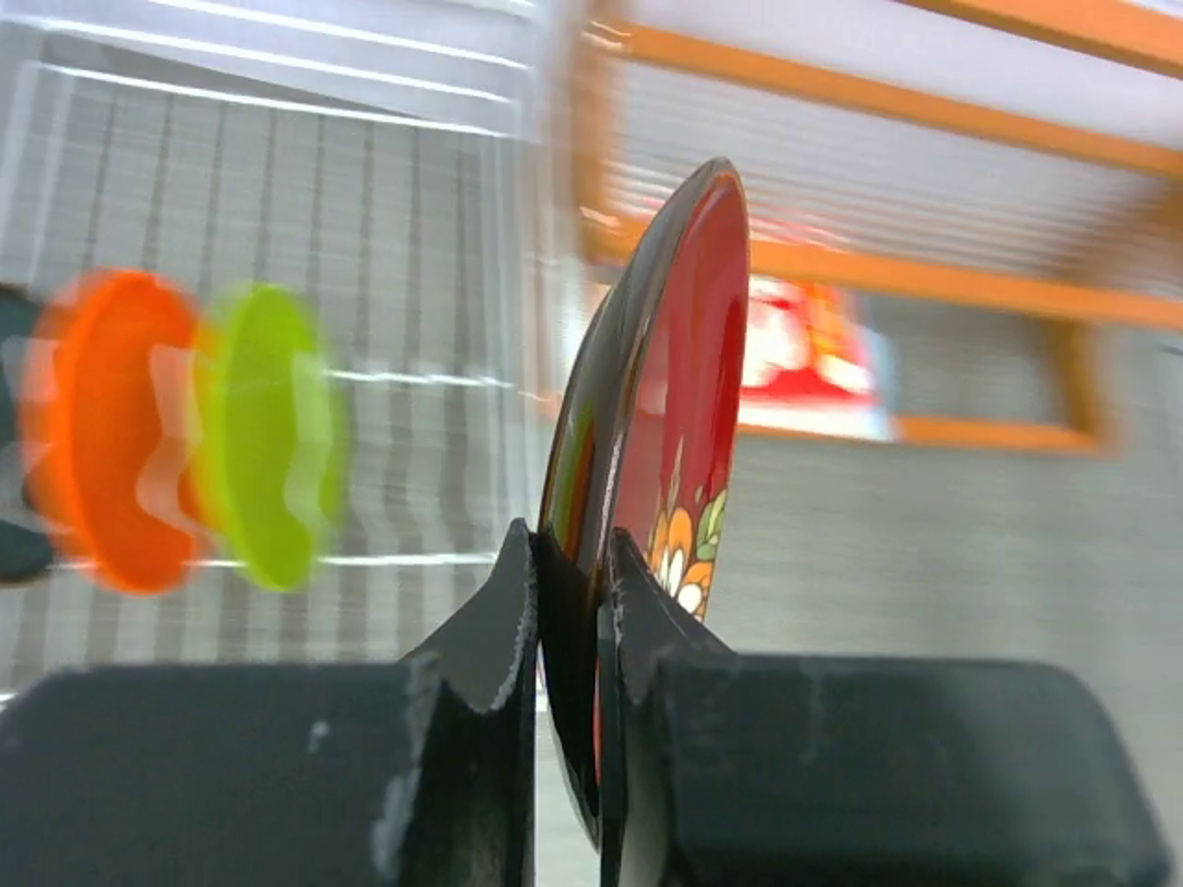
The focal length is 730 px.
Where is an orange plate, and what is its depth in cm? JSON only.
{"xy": [113, 479], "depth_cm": 30.9}
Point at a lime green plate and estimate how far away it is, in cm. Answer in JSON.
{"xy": [268, 442], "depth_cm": 34.0}
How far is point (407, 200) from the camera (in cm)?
49.4
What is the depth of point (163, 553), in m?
0.337
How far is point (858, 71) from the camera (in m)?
0.427
